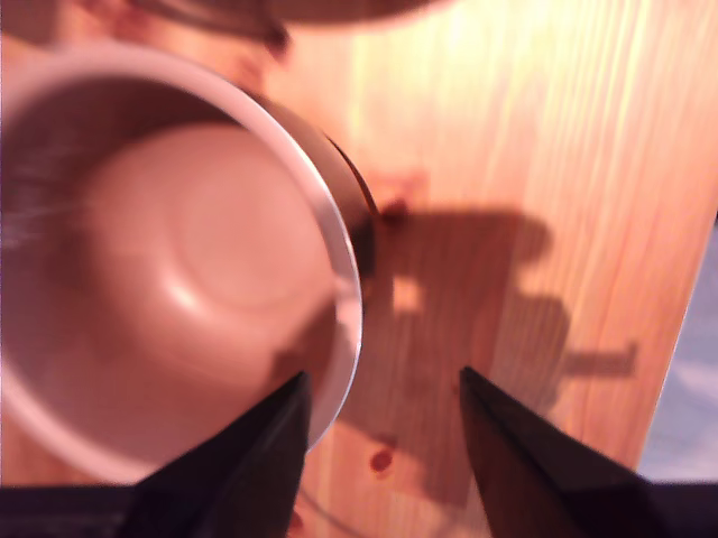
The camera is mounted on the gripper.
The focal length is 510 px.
Can you tell how far the surface at (x=228, y=361) is from the camera?
Options: 296 millimeters | 198 millimeters
296 millimeters
Depth to the surface at (x=196, y=161), please.
Options: 277 millimeters | 193 millimeters
277 millimeters
The surface at (x=622, y=241) vs the surface at (x=180, y=288): is the first one farther from the camera?
Options: No | Yes
No
Straight-line distance, the surface at (x=228, y=361) to the surface at (x=159, y=344)?
Options: 39 millimeters | 22 millimeters | 12 millimeters
39 millimeters
What's the camera's distance to the surface at (x=323, y=62)?
Options: 270 millimeters | 144 millimeters | 506 millimeters
270 millimeters
How far is it from the surface at (x=622, y=241) over to the surface at (x=180, y=288)?
Options: 436 millimeters | 775 millimeters | 245 millimeters
245 millimeters
